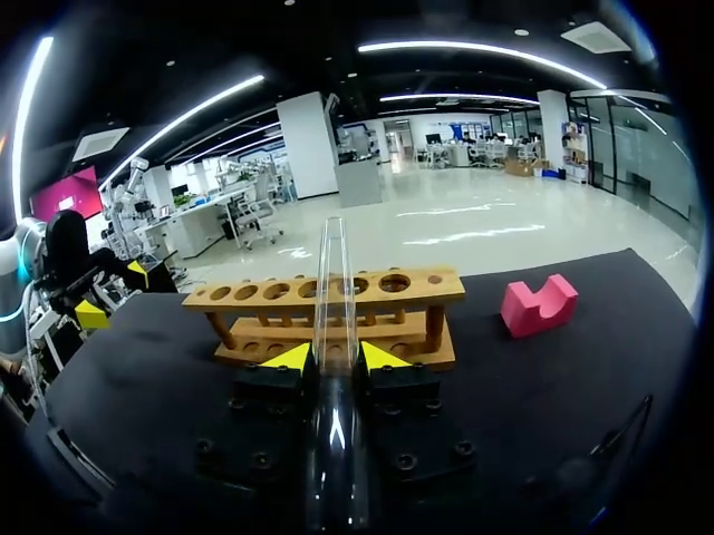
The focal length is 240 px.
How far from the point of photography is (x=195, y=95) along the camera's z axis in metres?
2.556

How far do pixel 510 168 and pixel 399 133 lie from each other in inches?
117.37

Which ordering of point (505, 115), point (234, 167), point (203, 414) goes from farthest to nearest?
point (505, 115) > point (234, 167) > point (203, 414)

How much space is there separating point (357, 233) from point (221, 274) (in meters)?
1.652

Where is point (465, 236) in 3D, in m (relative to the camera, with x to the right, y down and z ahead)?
(1.268, -0.231, 2.183)

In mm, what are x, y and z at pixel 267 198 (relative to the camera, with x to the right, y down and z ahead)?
(-1017, -820, 3020)

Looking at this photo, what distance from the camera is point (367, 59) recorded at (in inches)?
117.22

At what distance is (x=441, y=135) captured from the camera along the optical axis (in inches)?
209.53

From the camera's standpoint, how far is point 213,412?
159 mm

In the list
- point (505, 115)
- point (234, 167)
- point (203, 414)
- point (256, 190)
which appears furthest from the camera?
point (505, 115)

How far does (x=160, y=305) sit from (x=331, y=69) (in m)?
4.245

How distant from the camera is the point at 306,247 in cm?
267.1

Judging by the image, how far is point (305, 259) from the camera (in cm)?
241.2

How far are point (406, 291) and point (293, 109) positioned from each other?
5321mm

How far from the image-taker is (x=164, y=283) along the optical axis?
5.025ft

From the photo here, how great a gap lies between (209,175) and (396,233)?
533.6 cm

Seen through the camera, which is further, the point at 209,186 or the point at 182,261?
the point at 209,186

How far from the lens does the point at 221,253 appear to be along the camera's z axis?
311.4cm

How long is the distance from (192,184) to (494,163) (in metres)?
8.053

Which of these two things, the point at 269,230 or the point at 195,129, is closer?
the point at 269,230

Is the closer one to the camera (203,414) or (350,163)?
(203,414)

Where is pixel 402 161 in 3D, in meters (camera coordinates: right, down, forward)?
(1.531, -2.515, 5.532)

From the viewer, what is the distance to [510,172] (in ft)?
14.316
